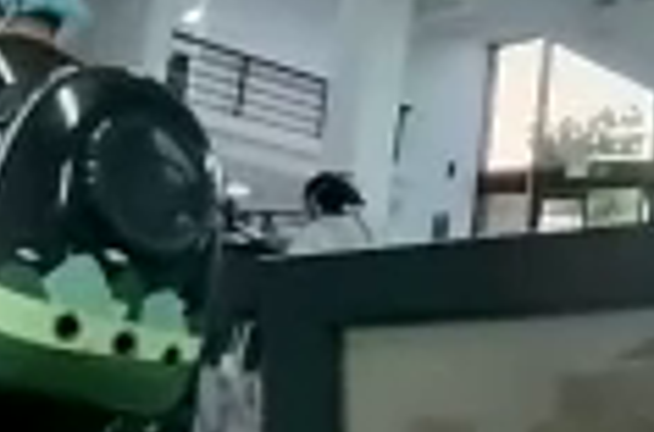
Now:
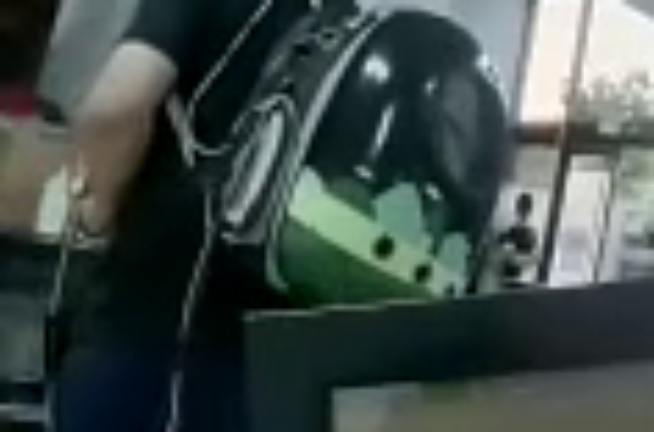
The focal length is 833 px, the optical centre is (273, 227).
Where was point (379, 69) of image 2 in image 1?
moved
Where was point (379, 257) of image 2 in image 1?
moved
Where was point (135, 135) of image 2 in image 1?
moved
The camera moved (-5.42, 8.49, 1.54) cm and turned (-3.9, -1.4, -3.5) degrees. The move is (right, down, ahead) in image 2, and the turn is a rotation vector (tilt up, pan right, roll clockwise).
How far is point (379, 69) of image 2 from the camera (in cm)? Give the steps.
In image 1: it moved, so can't triangulate
Depth ~ 94.3 cm
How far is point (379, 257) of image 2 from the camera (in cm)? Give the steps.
In image 1: it moved, so can't triangulate
Depth ~ 92.9 cm
